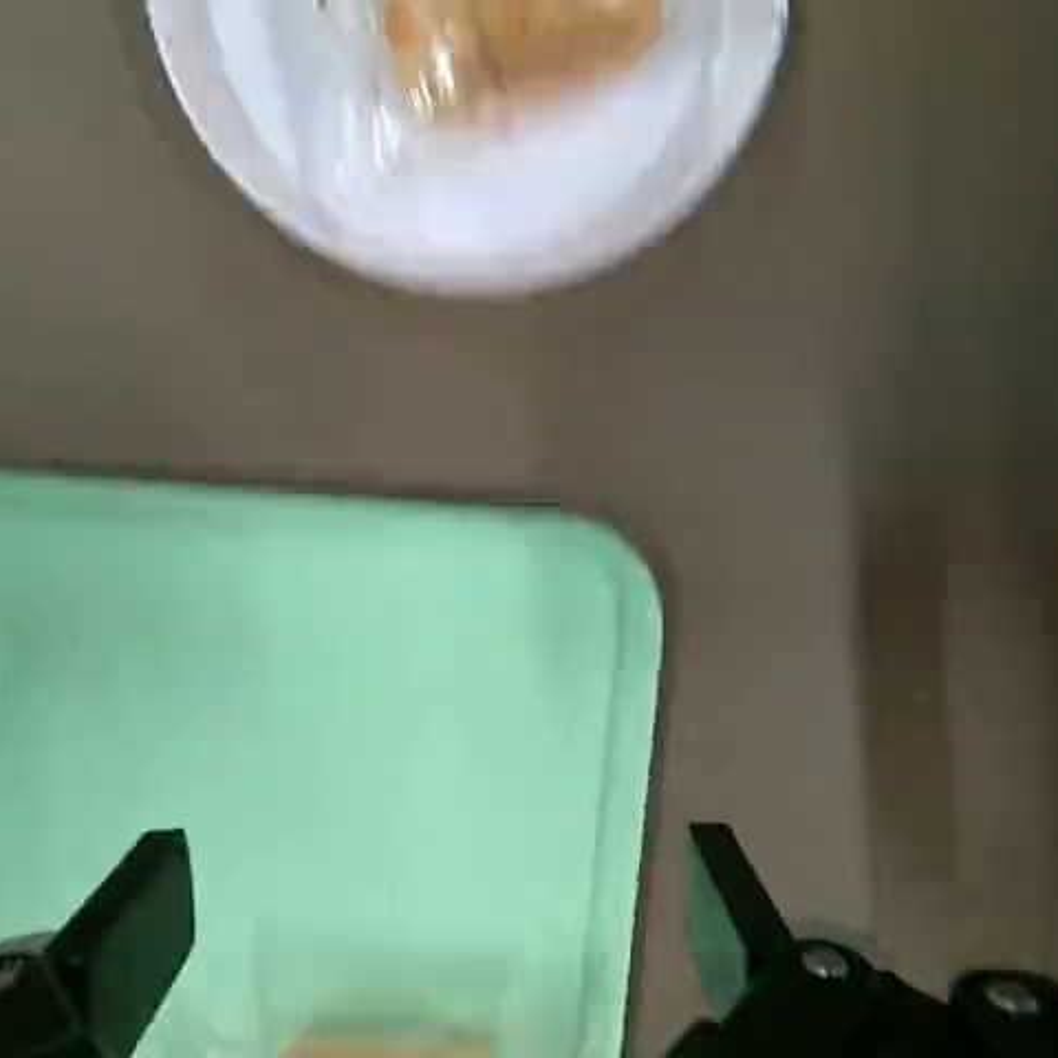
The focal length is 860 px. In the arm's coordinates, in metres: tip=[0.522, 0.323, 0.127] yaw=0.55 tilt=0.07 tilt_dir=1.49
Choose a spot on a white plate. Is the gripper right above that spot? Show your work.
White plate: at (521, 225)
Where the gripper would land: (451, 681)
Gap right in the picture ≈ 0.023 m
Gap up in the picture ≈ 0.143 m
Picture right, in the arm's axes = (cos(yaw), sin(yaw)) = (cos(0.55), sin(0.55)) = (0.853, 0.523)
Picture up, in the arm's axes = (-sin(yaw), cos(yaw)) = (-0.523, 0.853)
Move = gap right × picture right + gap up × picture up = 0.023 × (0.853, 0.523) + 0.143 × (-0.523, 0.853) = (-0.055, 0.134) m
Goal = tip + move = (0.522, 0.323) + (-0.055, 0.134) = (0.467, 0.457) m
Length of the move = √((-0.055)² + 0.134²) = 0.145 m
Lined up (within 0.02 m)? 0.145 ≥ 0.02, so no
